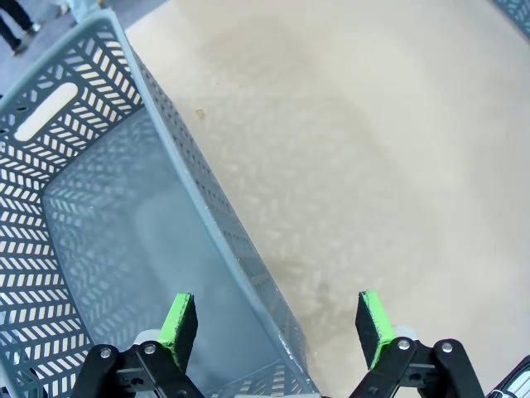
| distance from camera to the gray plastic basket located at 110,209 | 27 cm |
